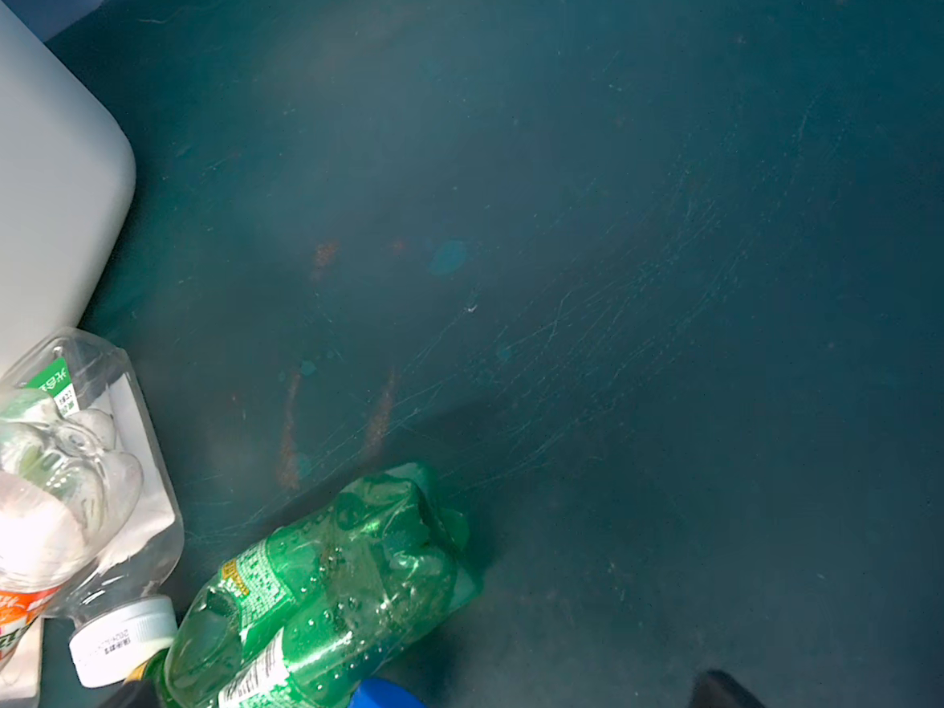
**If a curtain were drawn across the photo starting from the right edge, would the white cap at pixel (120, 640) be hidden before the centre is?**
no

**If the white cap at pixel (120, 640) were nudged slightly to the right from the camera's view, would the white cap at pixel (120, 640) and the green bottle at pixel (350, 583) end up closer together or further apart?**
closer together

